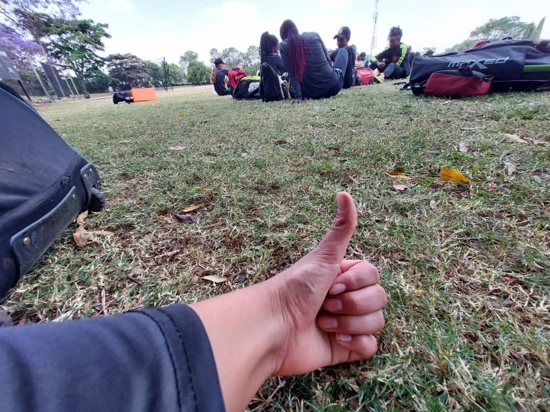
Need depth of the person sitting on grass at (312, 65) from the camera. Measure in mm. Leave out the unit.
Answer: 2891
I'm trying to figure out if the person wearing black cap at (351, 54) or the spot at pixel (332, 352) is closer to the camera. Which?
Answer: spot at pixel (332, 352)
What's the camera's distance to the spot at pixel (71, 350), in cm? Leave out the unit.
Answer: 71.9
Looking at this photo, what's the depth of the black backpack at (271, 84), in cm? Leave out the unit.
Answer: 315.8
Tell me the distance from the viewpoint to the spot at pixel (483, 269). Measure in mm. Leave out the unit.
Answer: 949
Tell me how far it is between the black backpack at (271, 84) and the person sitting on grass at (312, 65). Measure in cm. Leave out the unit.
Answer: 48.7
